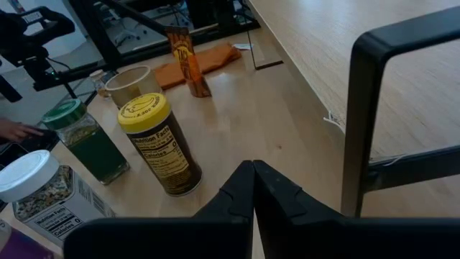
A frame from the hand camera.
Query: To come at the white-lidded jar near 54,201 from its side facing away from the gripper, should you approach it from its left or right, in the camera's view?
Result: Left
Query: Sweeping your gaze from the left side of the picture, which of the yellow-lidded jar near 147,121 or the white-lidded jar near 54,201 would you notice later?
Result: The yellow-lidded jar
